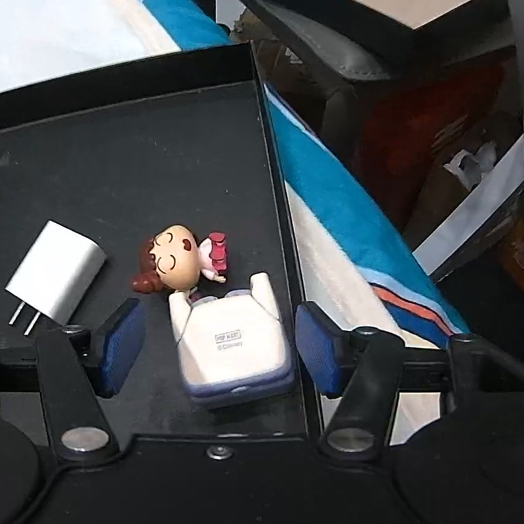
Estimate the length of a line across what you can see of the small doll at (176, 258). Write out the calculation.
Real size ≈ 4.0 cm
Opposite edges: (139, 260), (226, 256)
Size in the image = √((226 - 139)² + (260 - 256)²) = 87 px
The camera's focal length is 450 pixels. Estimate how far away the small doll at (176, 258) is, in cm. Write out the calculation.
Distance from the camera = focal length × real size / size in the image = 450 × 4.0 / 87 = 20.7 cm
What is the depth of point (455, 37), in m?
0.307
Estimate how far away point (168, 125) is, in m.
0.291
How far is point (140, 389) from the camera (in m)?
0.200
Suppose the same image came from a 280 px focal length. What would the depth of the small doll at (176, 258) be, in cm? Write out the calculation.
Distance from the camera = focal length × real size / size in the image = 280 × 4.0 / 87 = 12.9 cm
